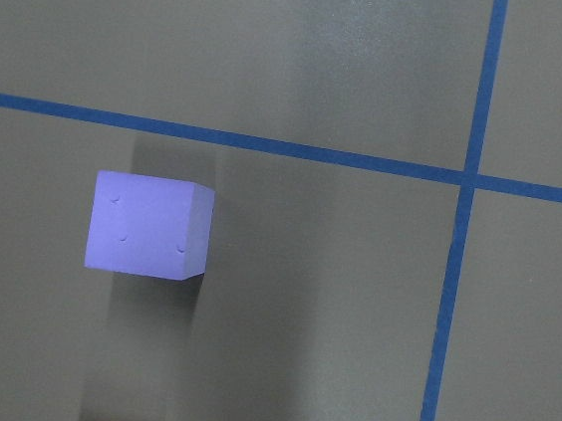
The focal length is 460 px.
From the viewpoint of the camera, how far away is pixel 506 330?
320 millimetres

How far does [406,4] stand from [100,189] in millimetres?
250

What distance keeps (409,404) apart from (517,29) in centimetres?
27.9

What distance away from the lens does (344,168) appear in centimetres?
33.3

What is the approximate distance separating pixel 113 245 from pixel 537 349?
0.294m

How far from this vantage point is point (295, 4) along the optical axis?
1.118ft

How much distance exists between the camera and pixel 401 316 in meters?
0.326

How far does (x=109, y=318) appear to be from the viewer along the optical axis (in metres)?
0.341

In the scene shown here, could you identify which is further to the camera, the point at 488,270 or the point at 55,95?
the point at 55,95

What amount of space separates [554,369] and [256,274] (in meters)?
0.219

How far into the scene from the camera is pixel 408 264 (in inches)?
12.88

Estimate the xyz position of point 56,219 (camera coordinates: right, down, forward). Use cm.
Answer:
(-16.9, 0.7, 34.7)

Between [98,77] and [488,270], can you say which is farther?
[98,77]

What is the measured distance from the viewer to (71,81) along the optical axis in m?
0.351

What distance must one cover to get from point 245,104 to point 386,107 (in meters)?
0.103

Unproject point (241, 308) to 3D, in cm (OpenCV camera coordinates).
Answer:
(-2.9, 7.1, 33.4)

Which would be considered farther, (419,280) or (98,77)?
(98,77)

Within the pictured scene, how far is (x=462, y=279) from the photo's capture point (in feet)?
1.063

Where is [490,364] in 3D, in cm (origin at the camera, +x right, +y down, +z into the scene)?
(14.7, 10.9, 32.0)

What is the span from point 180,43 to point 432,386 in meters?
0.310

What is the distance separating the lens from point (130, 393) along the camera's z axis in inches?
13.30
